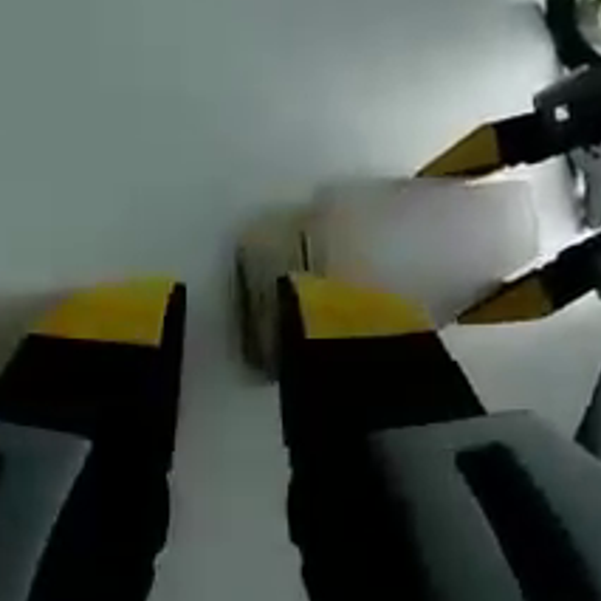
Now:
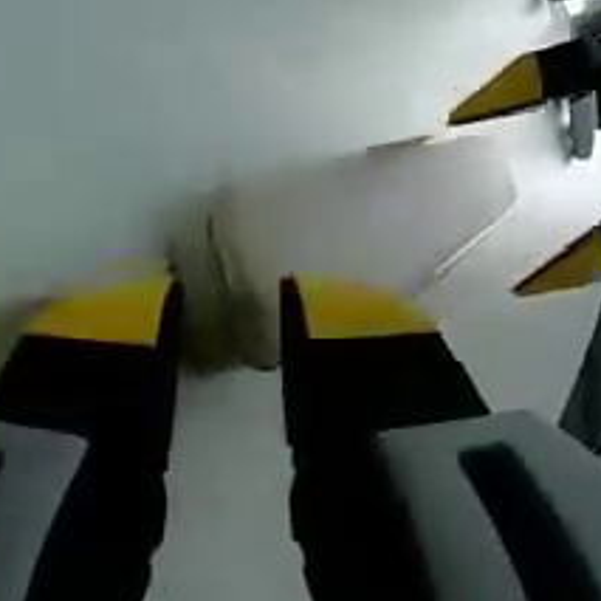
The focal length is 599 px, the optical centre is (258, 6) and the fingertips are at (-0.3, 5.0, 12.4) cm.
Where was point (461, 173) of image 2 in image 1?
[489, 220]
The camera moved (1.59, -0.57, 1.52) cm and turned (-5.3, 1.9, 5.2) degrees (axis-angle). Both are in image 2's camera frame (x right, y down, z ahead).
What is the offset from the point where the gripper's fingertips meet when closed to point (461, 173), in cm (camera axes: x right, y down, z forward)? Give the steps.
Match in image 1: (489, 220)
Lens distortion: too large to triangulate
Depth ~ 27.3 cm
Right of the camera ~ 9.9 cm
Down from the camera ~ 8.2 cm
Offset = (right, down, depth) - fingertips = (9.9, 8.2, 27.3) - (-0.3, 5.0, 12.4) = (10.2, 3.2, 14.9) cm
If I closed now, would that point be between the fingertips? no
